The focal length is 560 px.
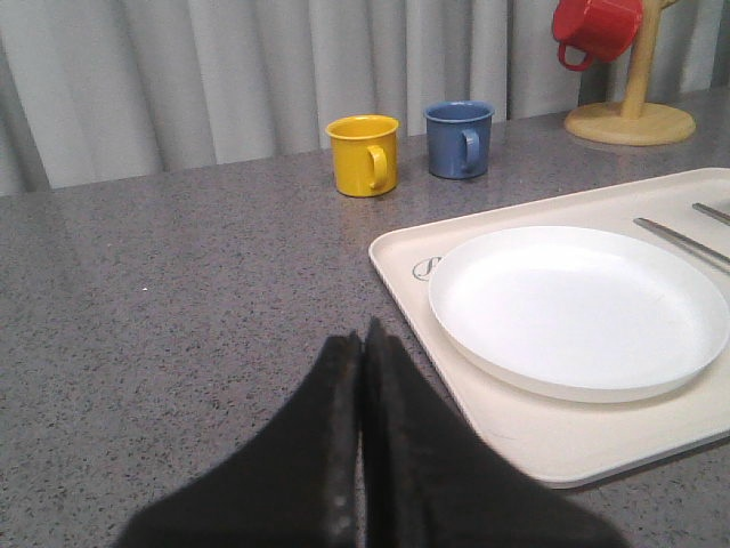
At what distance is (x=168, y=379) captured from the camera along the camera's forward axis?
36.3cm

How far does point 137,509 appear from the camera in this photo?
290mm

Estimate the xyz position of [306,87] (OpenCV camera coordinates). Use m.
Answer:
(-0.077, -0.207, 0.719)

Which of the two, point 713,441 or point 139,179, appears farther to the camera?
point 139,179

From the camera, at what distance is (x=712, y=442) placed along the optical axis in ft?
0.952

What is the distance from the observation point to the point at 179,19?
647 millimetres

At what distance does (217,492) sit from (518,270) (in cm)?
40.4

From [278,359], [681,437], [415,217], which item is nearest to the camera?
[681,437]

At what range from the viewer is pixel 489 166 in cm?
65.7

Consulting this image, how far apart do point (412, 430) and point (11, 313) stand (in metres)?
0.465

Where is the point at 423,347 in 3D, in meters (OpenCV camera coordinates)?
(0.037, 0.063, 0.358)

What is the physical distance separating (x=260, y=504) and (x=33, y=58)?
2.302 feet

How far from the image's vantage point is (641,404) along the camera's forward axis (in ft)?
1.032

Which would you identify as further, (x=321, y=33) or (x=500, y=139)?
(x=500, y=139)

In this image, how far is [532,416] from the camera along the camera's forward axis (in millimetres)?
313

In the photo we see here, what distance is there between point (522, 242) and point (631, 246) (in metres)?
0.080

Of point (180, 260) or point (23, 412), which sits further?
point (180, 260)

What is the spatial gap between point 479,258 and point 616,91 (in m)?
0.528

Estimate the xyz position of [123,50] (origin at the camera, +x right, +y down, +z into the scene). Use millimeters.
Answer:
(-275, -225, 641)

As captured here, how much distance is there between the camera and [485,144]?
0.611 metres

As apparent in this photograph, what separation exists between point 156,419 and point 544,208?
0.379 meters

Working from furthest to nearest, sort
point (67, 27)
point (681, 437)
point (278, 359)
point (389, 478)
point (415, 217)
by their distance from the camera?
1. point (67, 27)
2. point (415, 217)
3. point (278, 359)
4. point (681, 437)
5. point (389, 478)

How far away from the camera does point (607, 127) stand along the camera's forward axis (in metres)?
0.714
